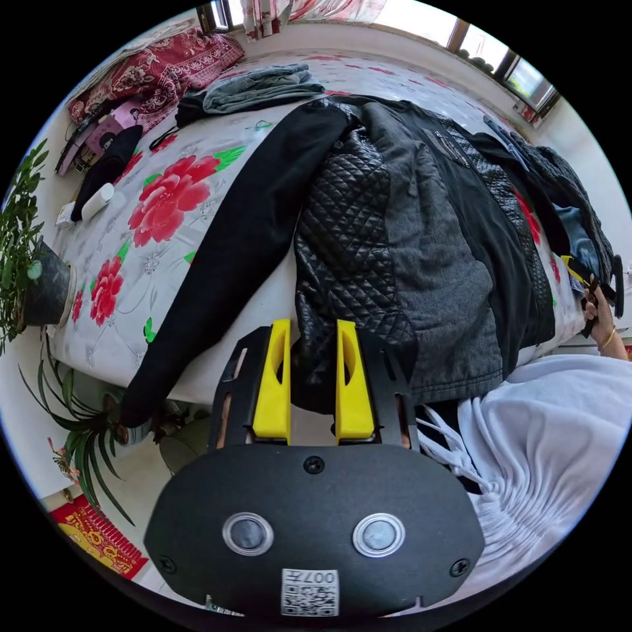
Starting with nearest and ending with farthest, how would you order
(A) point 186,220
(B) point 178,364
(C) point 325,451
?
(C) point 325,451 < (B) point 178,364 < (A) point 186,220

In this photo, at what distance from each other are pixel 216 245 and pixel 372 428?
239 millimetres

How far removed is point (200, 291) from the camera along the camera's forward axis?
7.18 inches

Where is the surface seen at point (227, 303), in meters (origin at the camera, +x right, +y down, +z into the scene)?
(-0.099, -0.019, 0.189)

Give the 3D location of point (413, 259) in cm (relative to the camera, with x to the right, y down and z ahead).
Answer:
(11.4, -7.4, 19.8)

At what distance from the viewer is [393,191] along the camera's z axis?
190mm

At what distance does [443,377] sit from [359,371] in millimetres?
161

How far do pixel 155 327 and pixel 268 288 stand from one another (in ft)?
0.556

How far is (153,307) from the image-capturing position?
196mm

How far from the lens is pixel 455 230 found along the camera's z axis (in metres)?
0.202

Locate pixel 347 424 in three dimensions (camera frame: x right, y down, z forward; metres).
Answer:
(0.011, 0.039, 0.064)

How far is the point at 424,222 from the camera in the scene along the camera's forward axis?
8.06 inches

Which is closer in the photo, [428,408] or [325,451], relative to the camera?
[325,451]

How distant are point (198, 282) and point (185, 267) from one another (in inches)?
2.05

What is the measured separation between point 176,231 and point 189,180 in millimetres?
111

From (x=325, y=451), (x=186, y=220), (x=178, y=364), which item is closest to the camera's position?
(x=325, y=451)

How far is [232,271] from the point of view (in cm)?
18.8

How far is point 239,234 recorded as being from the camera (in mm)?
192

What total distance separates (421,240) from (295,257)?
0.529ft

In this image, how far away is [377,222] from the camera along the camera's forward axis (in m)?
0.186

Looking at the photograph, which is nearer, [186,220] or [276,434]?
[276,434]

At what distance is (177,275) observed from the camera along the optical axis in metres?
0.203

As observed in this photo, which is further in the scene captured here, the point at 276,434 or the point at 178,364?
the point at 178,364
